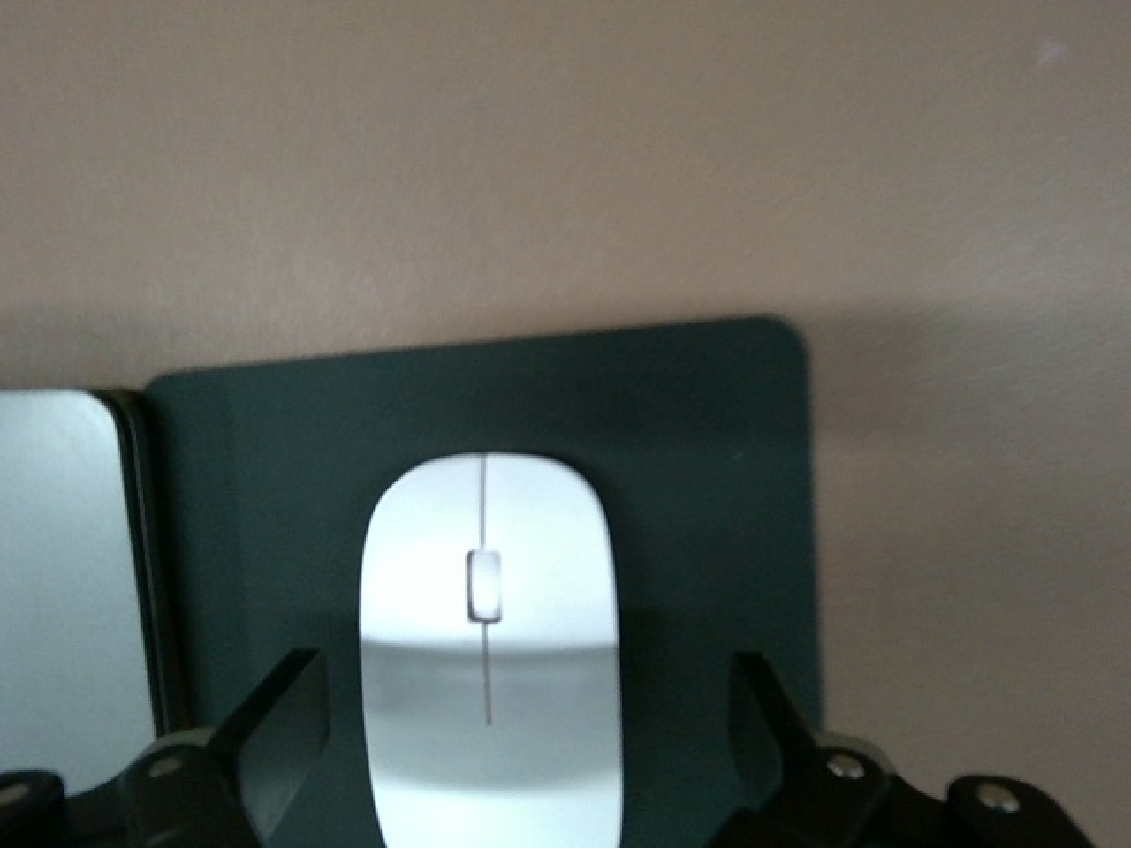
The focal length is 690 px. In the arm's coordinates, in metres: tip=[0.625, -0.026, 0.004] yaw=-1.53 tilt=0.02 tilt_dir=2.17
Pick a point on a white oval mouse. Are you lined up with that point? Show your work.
White oval mouse: at (490, 656)
Spot straight below the gripper: (528, 690)
Gap right in the image: about -0.008 m
Gap up in the image: about 0.012 m
Image right, in the arm's axes = (cos(yaw), sin(yaw)) = (cos(-1.53), sin(-1.53)) = (0.041, -0.999)
Image up, in the arm's axes = (-sin(yaw), cos(yaw)) = (0.999, 0.041)
Move = gap right * image right + gap up * image up = -0.008 * (0.041, -0.999) + 0.012 * (0.999, 0.041) = (0.012, 0.008) m
New position = tip + move = (0.625, -0.026) + (0.012, 0.008) = (0.637, -0.018) m
Distance to move = sqrt(0.012^2 + 0.008^2) = 0.014 m
Lined up (within 0.02 m)? 0.014 < 0.02, so yes
